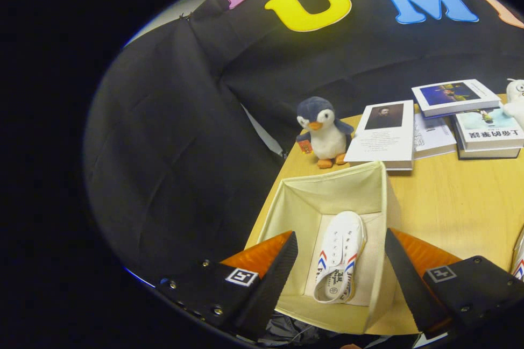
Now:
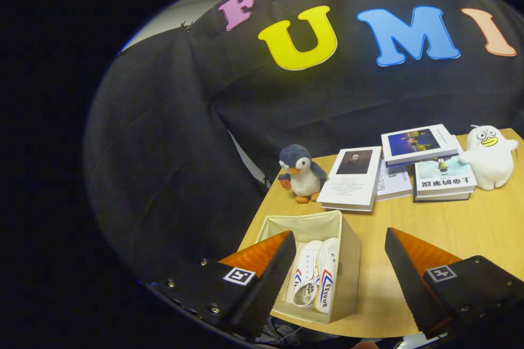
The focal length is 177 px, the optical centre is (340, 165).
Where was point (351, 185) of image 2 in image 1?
[384, 140]
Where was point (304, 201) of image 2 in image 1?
[328, 166]
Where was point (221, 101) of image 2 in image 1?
[230, 74]
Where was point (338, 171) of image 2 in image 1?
[367, 126]
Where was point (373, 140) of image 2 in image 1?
[402, 97]
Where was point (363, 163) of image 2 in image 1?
[395, 116]
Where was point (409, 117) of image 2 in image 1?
[436, 77]
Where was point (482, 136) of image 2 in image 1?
[522, 89]
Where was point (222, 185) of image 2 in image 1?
[236, 160]
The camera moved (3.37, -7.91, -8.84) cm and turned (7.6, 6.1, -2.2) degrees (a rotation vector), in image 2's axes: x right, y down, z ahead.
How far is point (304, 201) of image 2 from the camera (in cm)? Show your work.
Same point in image 1: (328, 166)
Lens distortion: too large to triangulate
Depth ≈ 61.5 cm
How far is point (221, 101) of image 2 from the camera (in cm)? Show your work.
Same point in image 1: (230, 74)
Lens distortion: too large to triangulate
Depth ≈ 79.3 cm
